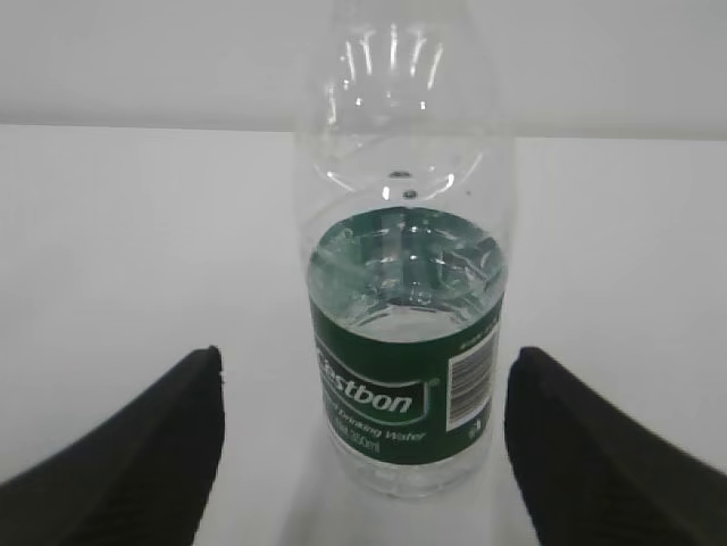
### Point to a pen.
There isn't a pen in this view.

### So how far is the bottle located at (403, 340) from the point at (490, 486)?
~8.5 centimeters.

